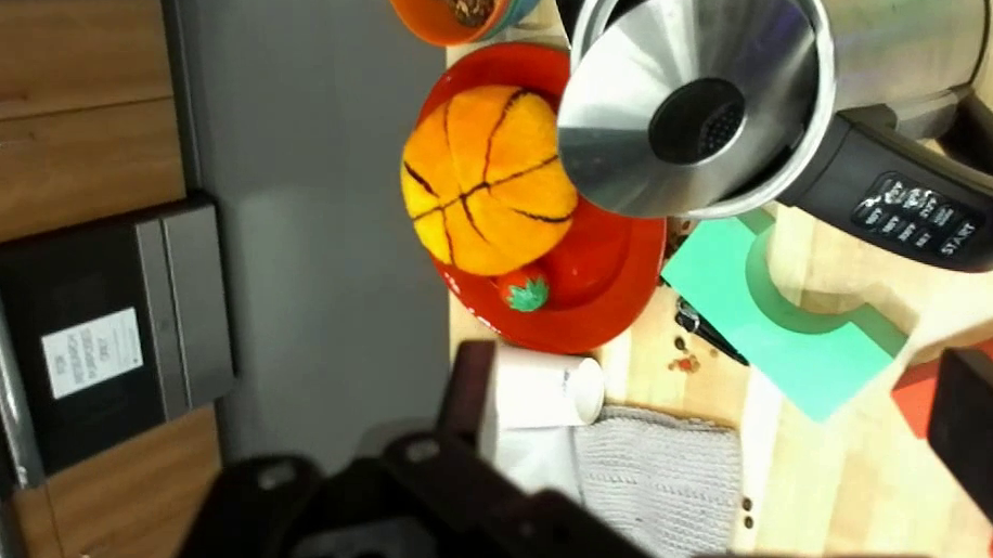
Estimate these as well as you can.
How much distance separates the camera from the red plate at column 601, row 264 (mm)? 639 millimetres
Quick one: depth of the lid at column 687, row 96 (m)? 0.29 metres
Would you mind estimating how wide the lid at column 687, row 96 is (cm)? 10 centimetres
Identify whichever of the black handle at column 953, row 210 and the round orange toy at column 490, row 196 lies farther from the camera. The round orange toy
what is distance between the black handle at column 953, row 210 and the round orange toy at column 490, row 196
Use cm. 33 centimetres
